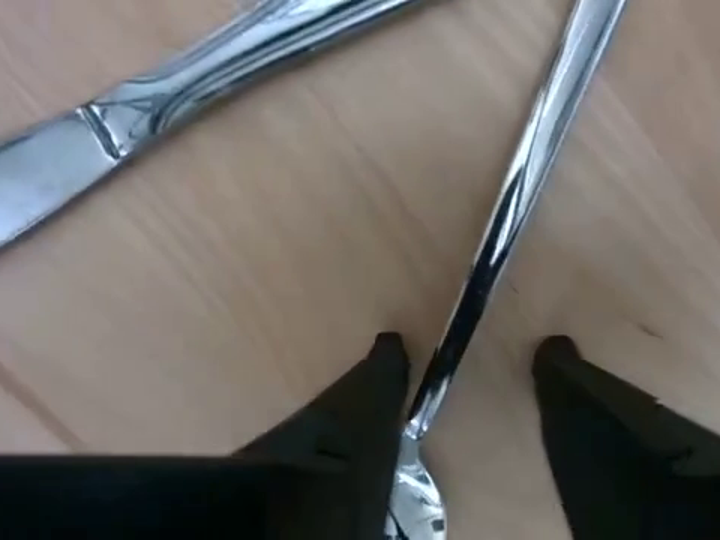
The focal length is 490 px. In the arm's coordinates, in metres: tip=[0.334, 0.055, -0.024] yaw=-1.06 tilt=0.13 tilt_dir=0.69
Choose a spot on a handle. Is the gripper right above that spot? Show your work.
Handle: at (444, 369)
Where the gripper would land: (472, 355)
Offset right in the picture ~ -0.006 m
Offset up in the picture ~ 0.003 m
Picture right, in the arm's axes = (cos(yaw), sin(yaw)) = (cos(-1.06), sin(-1.06)) = (0.489, -0.872)
Picture up, in the arm's axes = (-sin(yaw), cos(yaw)) = (0.872, 0.489)
Move = offset right * picture right + offset up * picture up = -0.006 * (0.489, -0.872) + 0.003 * (0.872, 0.489) = (0.000, 0.007) m
Target = tip + move = (0.334, 0.055) + (0.000, 0.007) = (0.334, 0.062) m
Distance to move = sqrt(0.000**2 + 0.007**2) = 0.007 m
Lined up (within 0.02 m)? 0.007 < 0.02, so yes
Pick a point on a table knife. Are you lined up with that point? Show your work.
Table knife: at (93, 128)
Where the gripper would land: (472, 355)
Offset right in the picture ~ -0.067 m
Offset up in the picture ~ 0.048 m
Picture right, in the arm's axes = (cos(yaw), sin(yaw)) = (cos(-1.06), sin(-1.06)) = (0.489, -0.872)
Picture up, in the arm's axes = (-sin(yaw), cos(yaw)) = (0.872, 0.489)
Move = offset right * picture right + offset up * picture up = -0.067 * (0.489, -0.872) + 0.048 * (0.872, 0.489) = (0.009, 0.082) m
Target = tip + move = (0.334, 0.055) + (0.009, 0.082) = (0.343, 0.137) m
Distance to move = sqrt(0.009**2 + 0.082**2) = 0.082 m
Lined up (within 0.02 m)? 0.082 >= 0.02, so no
